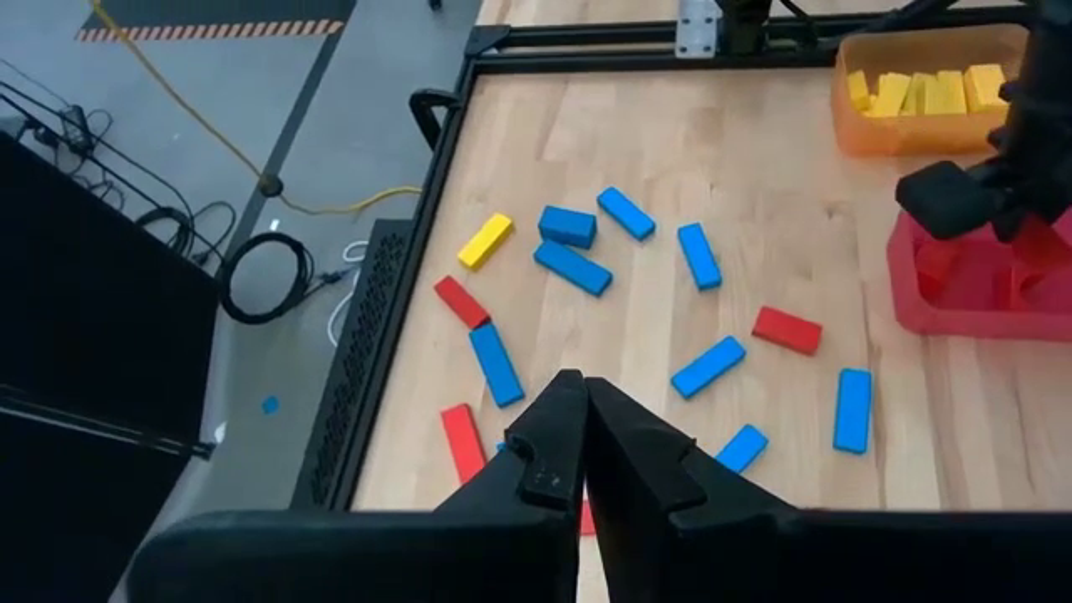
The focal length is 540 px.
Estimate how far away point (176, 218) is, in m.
1.946
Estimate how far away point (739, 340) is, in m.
0.550
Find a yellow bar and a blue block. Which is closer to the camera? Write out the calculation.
Yellow bar: at (496, 228), depth ≈ 64.7 cm
Blue block: at (721, 359), depth ≈ 53.3 cm
Comparison: 53.3 < 64.7
Closer to the camera: blue block
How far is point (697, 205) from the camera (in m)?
0.630
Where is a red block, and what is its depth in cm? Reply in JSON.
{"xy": [791, 332], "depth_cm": 53.2}
